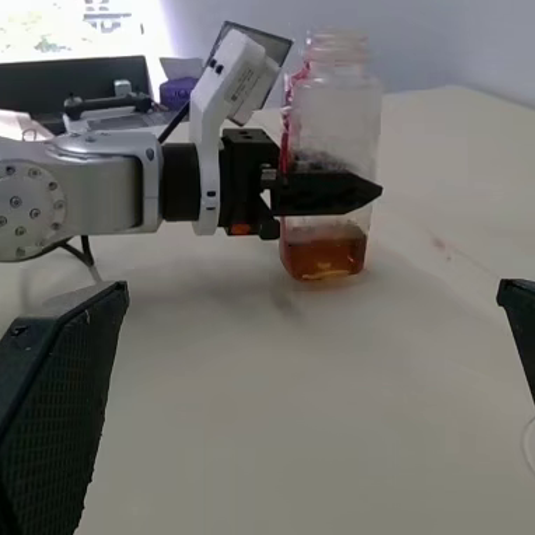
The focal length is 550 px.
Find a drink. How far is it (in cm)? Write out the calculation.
Position in the image: (320, 252)
Edges: (281, 255), (364, 249)
Apparent size = sqrt((364 - 281)^2 + (255 - 249)^2) = 83 px
True size: about 5.9 cm
Depth = focal length * true size / apparent size = 550 * 5.9 / 83 = 39.1 cm
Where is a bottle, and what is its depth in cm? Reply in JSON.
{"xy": [332, 98], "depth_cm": 32.9}
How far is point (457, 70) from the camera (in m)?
0.840
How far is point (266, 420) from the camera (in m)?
0.287
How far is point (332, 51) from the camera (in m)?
0.324
